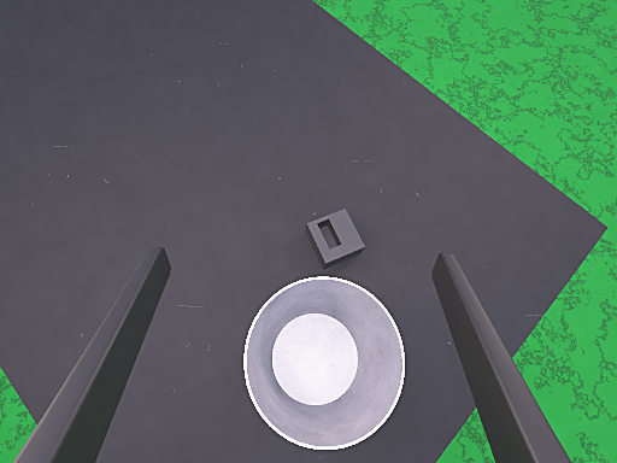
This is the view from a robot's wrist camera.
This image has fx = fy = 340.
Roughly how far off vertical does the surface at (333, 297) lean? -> Around 9 degrees.
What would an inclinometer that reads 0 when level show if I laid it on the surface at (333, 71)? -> Around 0 degrees.
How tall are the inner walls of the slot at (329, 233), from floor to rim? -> Around 3 cm.
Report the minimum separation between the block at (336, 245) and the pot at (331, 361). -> Around 6 cm.
